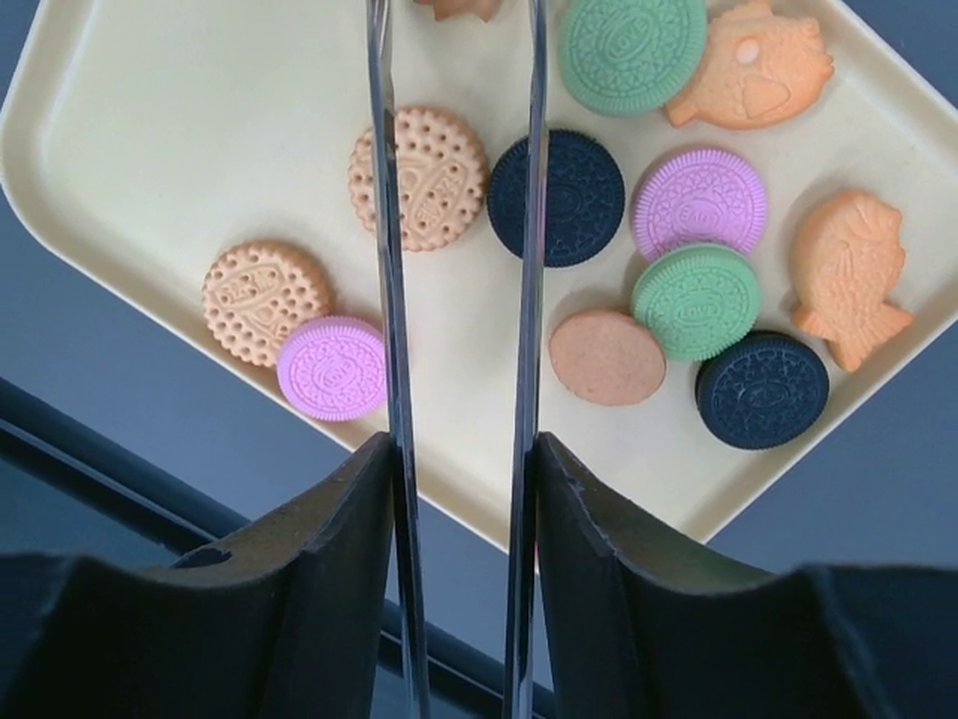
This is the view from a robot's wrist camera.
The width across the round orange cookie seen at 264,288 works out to 49 mm.
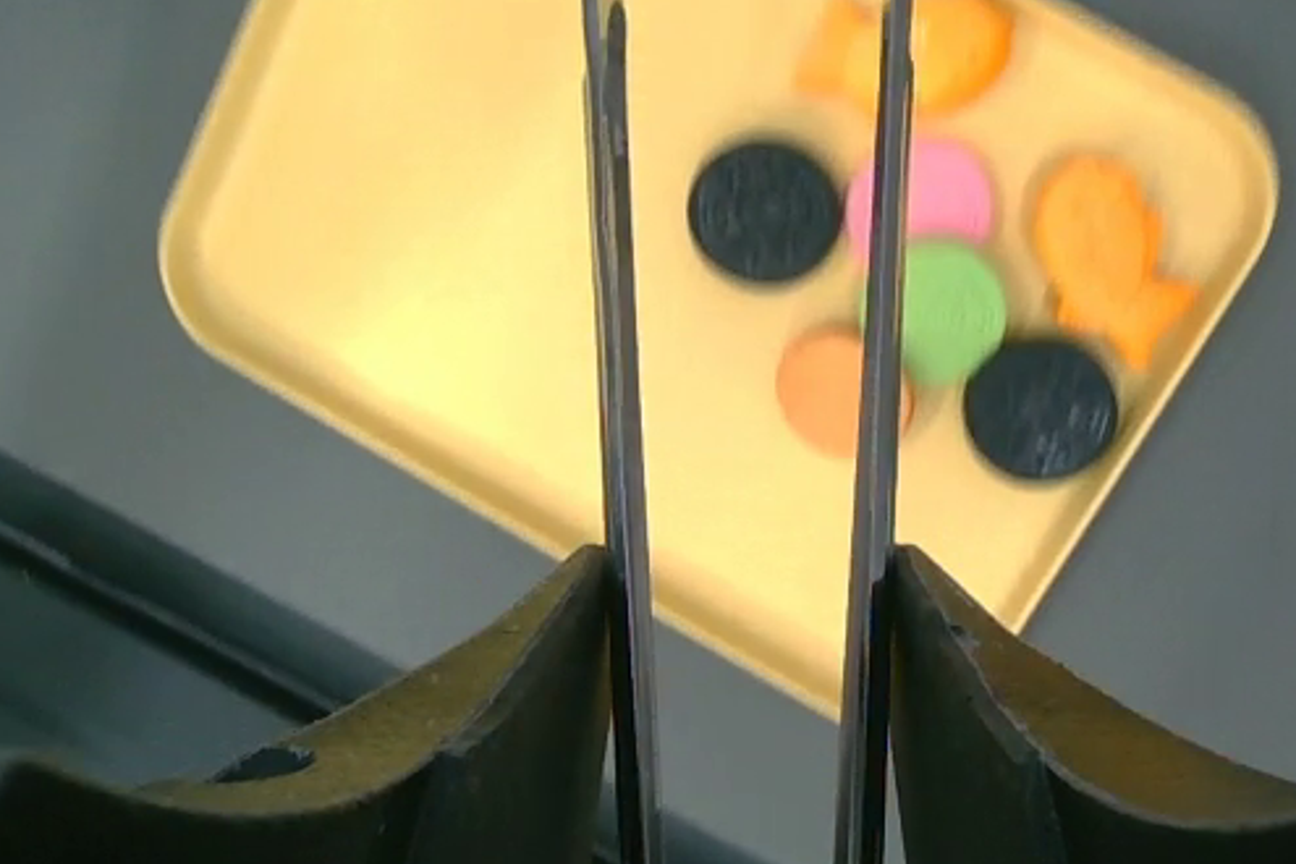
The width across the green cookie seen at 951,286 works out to 30 mm.
